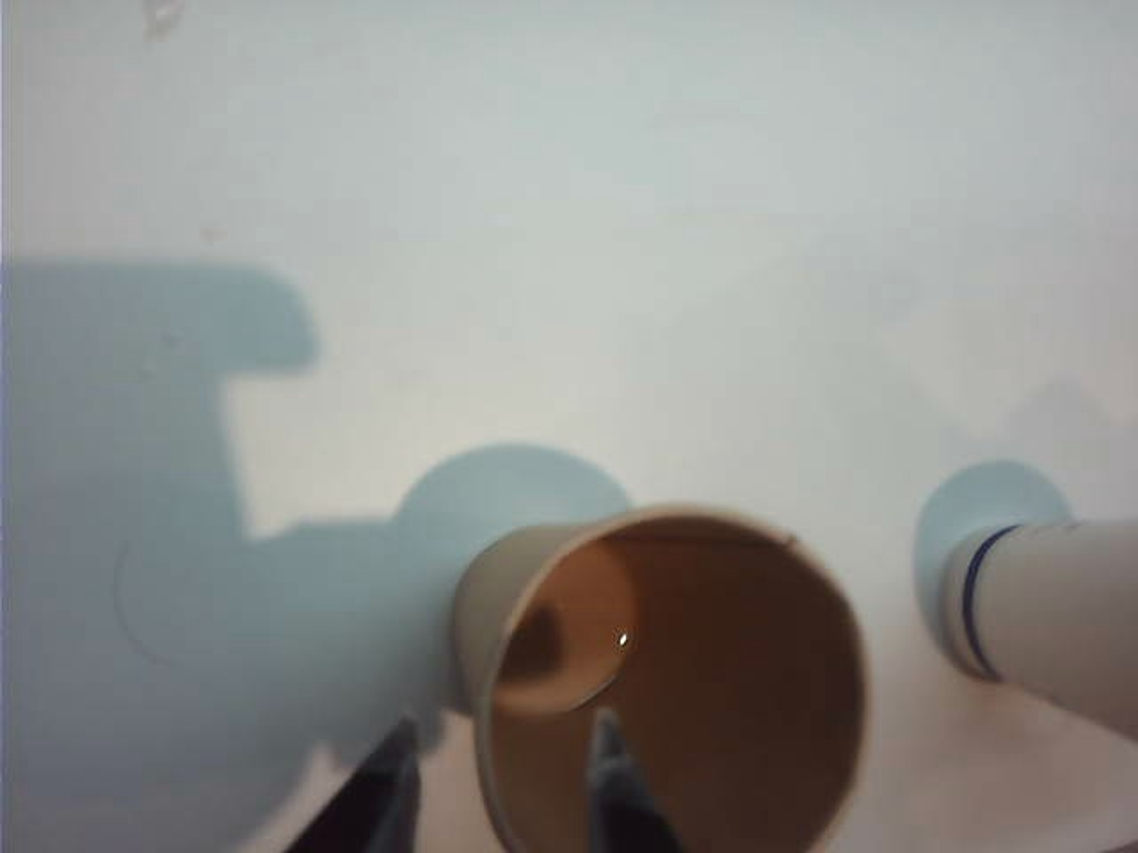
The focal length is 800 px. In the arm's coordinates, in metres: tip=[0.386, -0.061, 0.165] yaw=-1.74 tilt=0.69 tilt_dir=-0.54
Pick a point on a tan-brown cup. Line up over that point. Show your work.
Tan-brown cup: pixel (667, 685)
Where the gripper would land: (405, 625)
Offset right in the image ≈ 0.064 m
Offset up in the image ≈ -0.012 m
Image right, in the arm's axes = (cos(yaw), sin(yaw)) = (cos(-1.74), sin(-1.74)) = (-0.168, -0.986)
Image up, in the arm's axes = (-sin(yaw), cos(yaw)) = (0.986, -0.168)
Move = offset right · image right + offset up · image up = 0.064 · (-0.168, -0.986) + (-0.012) · (0.986, -0.168) = (-0.023, -0.061) m
New position = tip + move = (0.386, -0.061) + (-0.023, -0.061) = (0.363, -0.122) m
Length of the move = √((-0.023)² + (-0.061)²) = 0.065 m
Already lined up (within 0.02 m)? 0.065 ≥ 0.02, so no
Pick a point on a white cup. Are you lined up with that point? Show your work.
White cup: pixel (1049, 613)
Where the gripper would land: (405, 625)
Offset right in the image ≈ 0.175 m
Offset up in the image ≈ 0.007 m
Image right, in the arm's axes = (cos(yaw), sin(yaw)) = (cos(-1.74), sin(-1.74)) = (-0.168, -0.986)
Image up, in the arm's axes = (-sin(yaw), cos(yaw)) = (0.986, -0.168)
Move = offset right · image right + offset up · image up = 0.175 · (-0.168, -0.986) + 0.007 · (0.986, -0.168) = (-0.022, -0.174) m
New position = tip + move = (0.386, -0.061) + (-0.022, -0.174) = (0.364, -0.235) m
Length of the move = √((-0.022)² + (-0.174)²) = 0.175 m
Lined up (within 0.02 m)? 0.175 ≥ 0.02, so no
